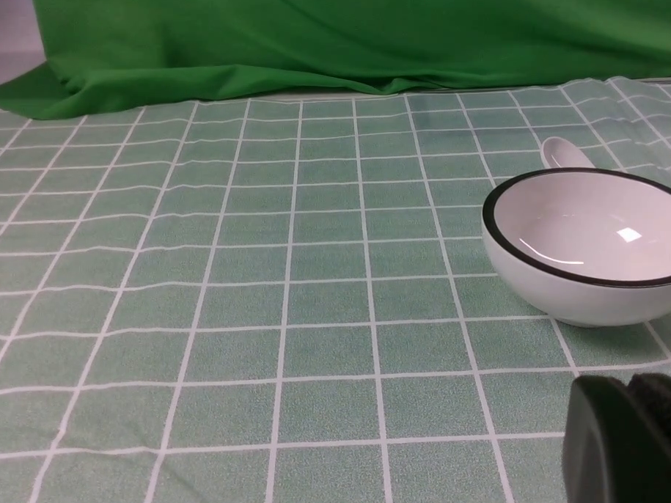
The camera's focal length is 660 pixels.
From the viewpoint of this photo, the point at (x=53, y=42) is 62.7 centimeters away.
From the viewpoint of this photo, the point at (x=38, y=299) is 39.2 centimeters away.
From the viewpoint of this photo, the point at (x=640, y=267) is 34.0 centimeters away.
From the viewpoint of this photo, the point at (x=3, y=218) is 47.0 centimeters away.
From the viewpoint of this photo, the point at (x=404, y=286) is 38.2 centimeters away.
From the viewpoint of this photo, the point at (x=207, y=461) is 29.0 centimeters away.
